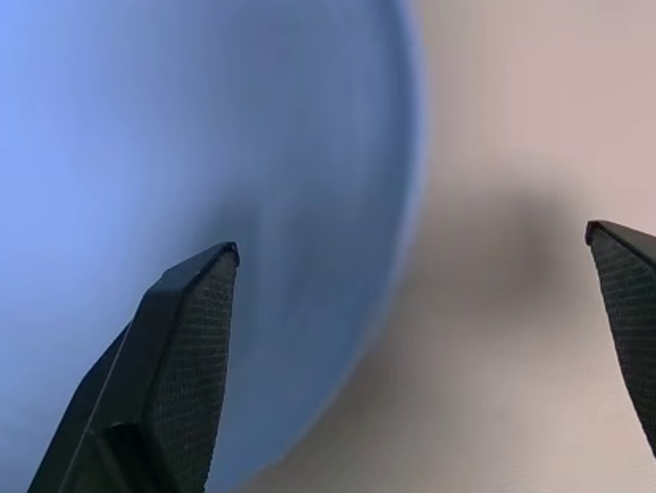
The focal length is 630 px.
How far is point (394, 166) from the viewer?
0.536 feet

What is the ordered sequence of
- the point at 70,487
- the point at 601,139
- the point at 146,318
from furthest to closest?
the point at 601,139 > the point at 146,318 > the point at 70,487

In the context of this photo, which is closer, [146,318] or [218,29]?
[146,318]

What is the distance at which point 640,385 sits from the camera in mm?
101

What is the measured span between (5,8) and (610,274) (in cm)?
18.2

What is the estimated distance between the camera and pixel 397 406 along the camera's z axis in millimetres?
172

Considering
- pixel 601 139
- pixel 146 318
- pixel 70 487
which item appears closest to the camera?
pixel 70 487

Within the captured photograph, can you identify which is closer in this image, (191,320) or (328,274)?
(191,320)

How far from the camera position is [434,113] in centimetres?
17.1

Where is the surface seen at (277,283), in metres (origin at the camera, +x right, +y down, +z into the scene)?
(-0.013, 0.010, 0.169)

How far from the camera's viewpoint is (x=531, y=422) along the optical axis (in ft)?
0.538

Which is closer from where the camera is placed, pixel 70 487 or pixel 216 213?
pixel 70 487

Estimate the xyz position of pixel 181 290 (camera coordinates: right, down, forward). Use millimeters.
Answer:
(-24, 7, 103)

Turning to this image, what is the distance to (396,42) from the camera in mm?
163

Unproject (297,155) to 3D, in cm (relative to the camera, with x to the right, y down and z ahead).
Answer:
(-0.8, -2.5, 16.8)

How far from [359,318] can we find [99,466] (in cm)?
9.3

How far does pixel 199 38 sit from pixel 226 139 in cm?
3.0

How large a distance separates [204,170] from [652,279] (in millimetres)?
118

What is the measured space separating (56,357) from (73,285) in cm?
2.1

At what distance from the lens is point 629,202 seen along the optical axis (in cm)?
15.7

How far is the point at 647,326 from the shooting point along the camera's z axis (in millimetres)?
98

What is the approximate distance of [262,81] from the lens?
17.0 cm
